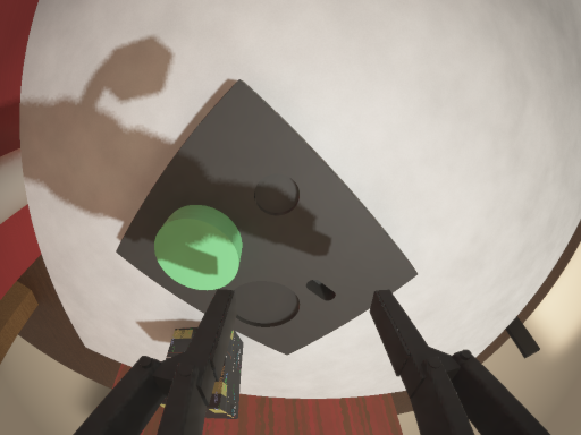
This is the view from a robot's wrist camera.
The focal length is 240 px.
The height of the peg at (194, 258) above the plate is 1.7 centimeters.
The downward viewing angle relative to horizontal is 62 degrees.
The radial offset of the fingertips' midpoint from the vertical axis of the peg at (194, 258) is 6.1 centimeters.
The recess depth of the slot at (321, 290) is 1.6 centimeters.
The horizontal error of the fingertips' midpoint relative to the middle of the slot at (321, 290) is 4.0 centimeters.
